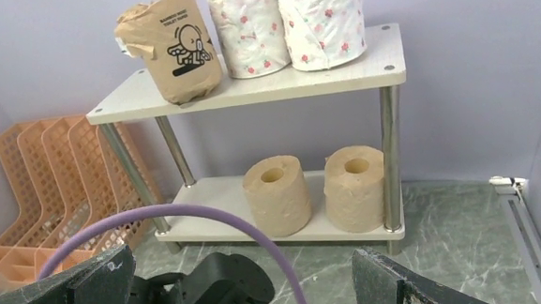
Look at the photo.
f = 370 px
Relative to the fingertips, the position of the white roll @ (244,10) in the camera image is higher.
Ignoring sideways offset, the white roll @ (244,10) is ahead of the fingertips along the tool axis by 43.0 cm.
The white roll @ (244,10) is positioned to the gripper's left.
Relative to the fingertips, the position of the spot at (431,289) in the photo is lower.
